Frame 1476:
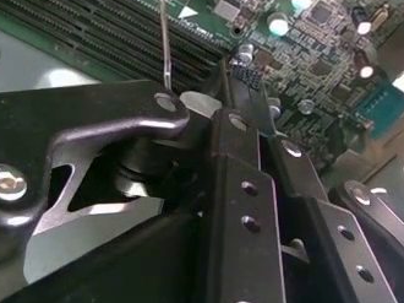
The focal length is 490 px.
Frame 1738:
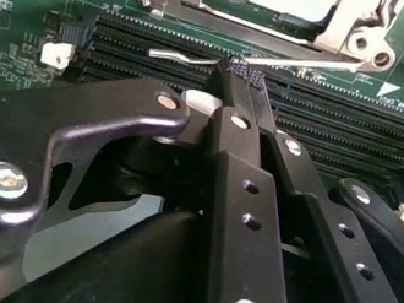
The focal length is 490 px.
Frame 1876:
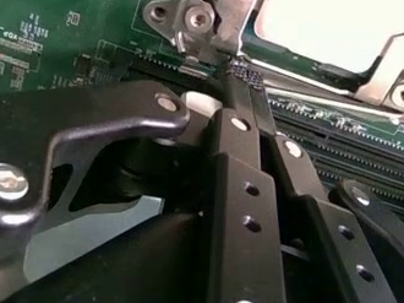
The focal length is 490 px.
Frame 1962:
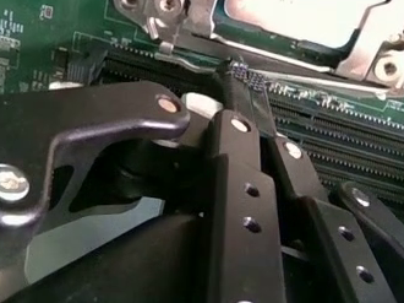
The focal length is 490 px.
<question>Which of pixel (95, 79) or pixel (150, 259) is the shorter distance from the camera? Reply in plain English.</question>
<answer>Comparing how far pixel (95, 79) and pixel (150, 259) are from the camera, the nearer is pixel (150, 259).</answer>
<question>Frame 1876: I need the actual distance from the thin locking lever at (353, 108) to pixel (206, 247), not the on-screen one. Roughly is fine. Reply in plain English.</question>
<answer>Taking depth into account, the thin locking lever at (353, 108) and pixel (206, 247) are 10 centimeters apart.</answer>
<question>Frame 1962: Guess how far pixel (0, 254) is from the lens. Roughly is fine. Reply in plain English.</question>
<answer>The range from the camera to pixel (0, 254) is 7 centimeters.</answer>
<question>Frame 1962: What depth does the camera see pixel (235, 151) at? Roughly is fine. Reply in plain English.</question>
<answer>Pixel (235, 151) is at a depth of 11 centimeters.</answer>
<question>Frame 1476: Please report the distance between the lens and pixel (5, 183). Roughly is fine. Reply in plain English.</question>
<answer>The picture puts pixel (5, 183) at a depth of 7 centimeters.</answer>
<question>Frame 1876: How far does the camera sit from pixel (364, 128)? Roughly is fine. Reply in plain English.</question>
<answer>The range from the camera to pixel (364, 128) is 17 centimeters.</answer>
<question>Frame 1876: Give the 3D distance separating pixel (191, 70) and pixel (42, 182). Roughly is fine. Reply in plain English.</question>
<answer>In the real scene, pixel (191, 70) and pixel (42, 182) are separated by 9 centimeters, point to point.</answer>
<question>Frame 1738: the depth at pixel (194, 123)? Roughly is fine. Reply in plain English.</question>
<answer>Seen from the camera, pixel (194, 123) lies at a depth of 12 centimeters.</answer>
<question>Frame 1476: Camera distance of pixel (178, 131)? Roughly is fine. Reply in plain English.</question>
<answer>From where the picture was taken, pixel (178, 131) is about 12 centimeters away.</answer>
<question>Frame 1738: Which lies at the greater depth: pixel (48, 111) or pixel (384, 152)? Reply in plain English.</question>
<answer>Of pixel (48, 111) and pixel (384, 152), the one sitting further away is pixel (384, 152).</answer>
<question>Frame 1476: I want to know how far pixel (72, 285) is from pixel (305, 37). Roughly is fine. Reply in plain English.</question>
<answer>The straight-line distance between pixel (72, 285) and pixel (305, 37) is 17 centimeters.</answer>
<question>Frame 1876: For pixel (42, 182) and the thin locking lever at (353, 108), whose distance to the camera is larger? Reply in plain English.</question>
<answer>Comparing pixel (42, 182) with the thin locking lever at (353, 108), the object at greater depth is the thin locking lever at (353, 108).</answer>
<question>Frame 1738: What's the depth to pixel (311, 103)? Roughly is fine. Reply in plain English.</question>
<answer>The distance from the camera to pixel (311, 103) is 18 centimeters.</answer>
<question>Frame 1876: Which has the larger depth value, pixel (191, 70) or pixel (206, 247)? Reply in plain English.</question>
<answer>Of pixel (191, 70) and pixel (206, 247), the more remote from the camera is pixel (191, 70).</answer>
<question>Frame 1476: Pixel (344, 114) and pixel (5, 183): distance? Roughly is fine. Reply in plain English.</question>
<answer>The distance of pixel (344, 114) from pixel (5, 183) is about 19 centimeters.</answer>
